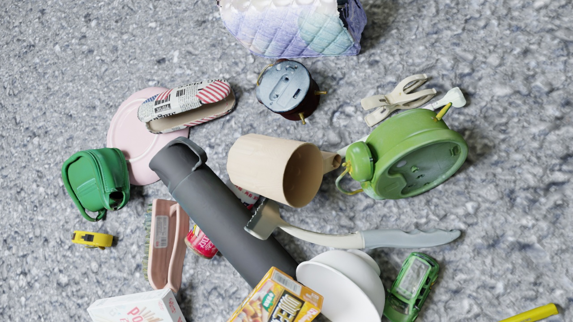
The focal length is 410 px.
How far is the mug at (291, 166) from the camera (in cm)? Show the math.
Edge pixels: (230, 147), (321, 183)
True size across the line of sight ≈ 13.3 cm
Size in the image = √((321 - 230)² + (183 - 147)²) = 98 px
Depth = focal length × true size / size in the image = 410 × 13.3 / 98 = 55.6 cm
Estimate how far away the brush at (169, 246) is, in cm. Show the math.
Edge pixels: (169, 200), (159, 289)
True size across the line of sight ≈ 14.2 cm
Size in the image = √((169 - 159)² + (289 - 200)²) = 90 px
Depth = focal length × true size / size in the image = 410 × 14.2 / 90 = 64.7 cm
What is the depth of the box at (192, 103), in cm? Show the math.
Edge pixels: (138, 119), (233, 92)
True size across the line of sight ≈ 16.4 cm
Size in the image = √((233 - 138)² + (119 - 92)²) = 99 px
Depth = focal length × true size / size in the image = 410 × 16.4 / 99 = 67.9 cm
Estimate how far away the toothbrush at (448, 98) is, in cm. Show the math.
Edge pixels: (340, 156), (463, 94)
True size across the line of sight ≈ 18.7 cm
Size in the image = √((463 - 340)² + (156 - 94)²) = 138 px
Depth = focal length × true size / size in the image = 410 × 18.7 / 138 = 55.6 cm
